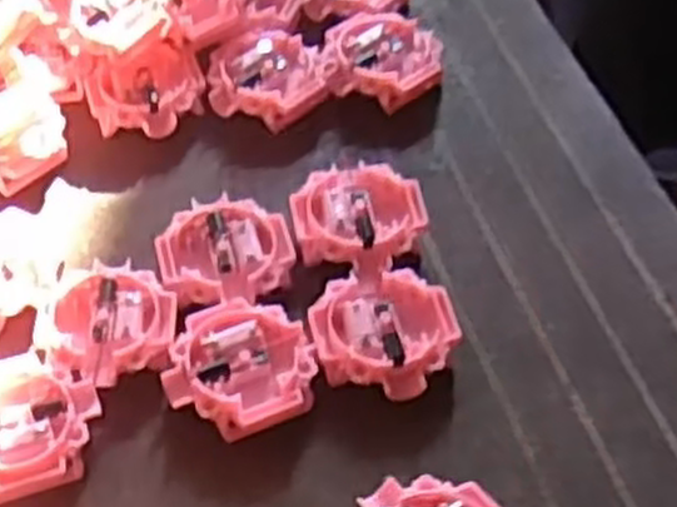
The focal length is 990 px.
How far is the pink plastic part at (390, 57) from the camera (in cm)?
45.4
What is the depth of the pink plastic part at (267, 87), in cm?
45.1
